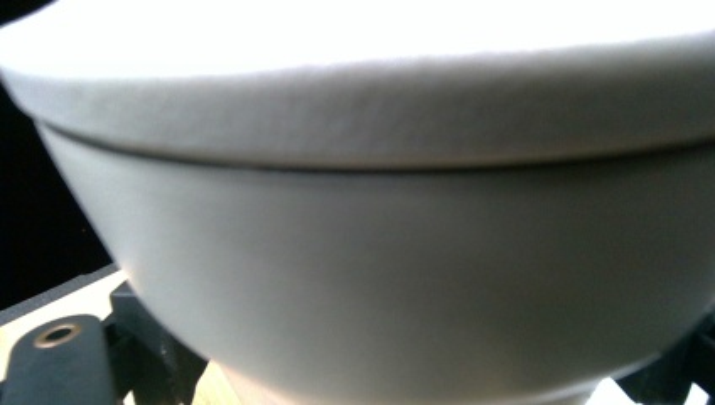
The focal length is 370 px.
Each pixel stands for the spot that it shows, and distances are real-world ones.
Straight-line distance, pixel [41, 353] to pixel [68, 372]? Close to 0.4 inches.
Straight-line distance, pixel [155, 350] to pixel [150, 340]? Close to 0.1 inches.
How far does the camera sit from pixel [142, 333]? The camera is 3.1 inches from pixel [142, 333].
